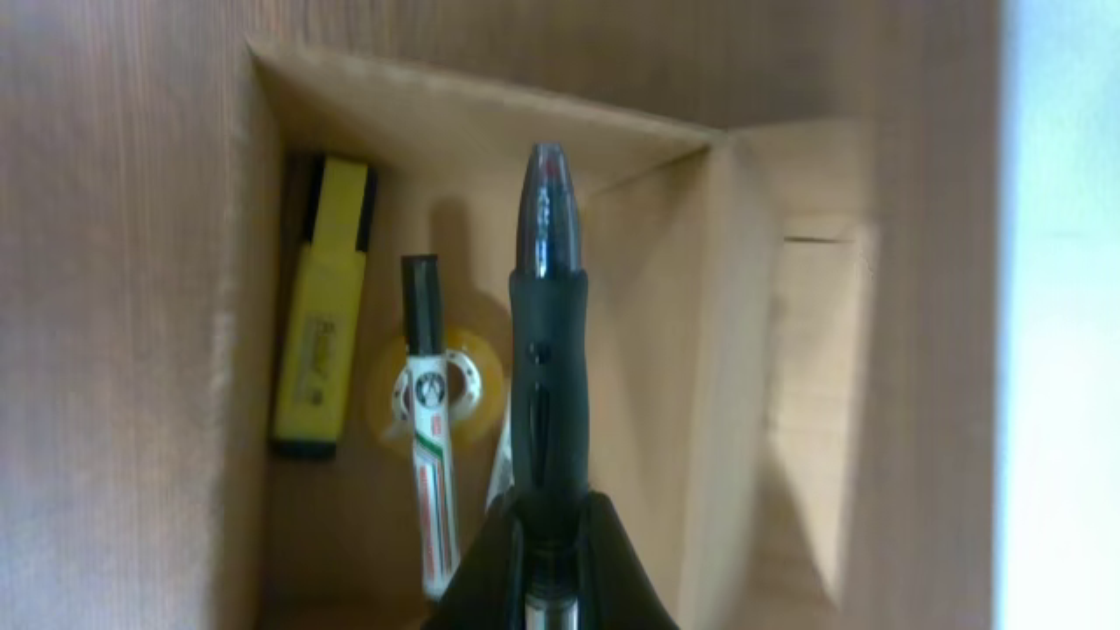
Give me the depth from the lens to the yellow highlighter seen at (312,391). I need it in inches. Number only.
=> 8.5
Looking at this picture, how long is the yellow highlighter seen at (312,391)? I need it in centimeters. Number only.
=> 11.4
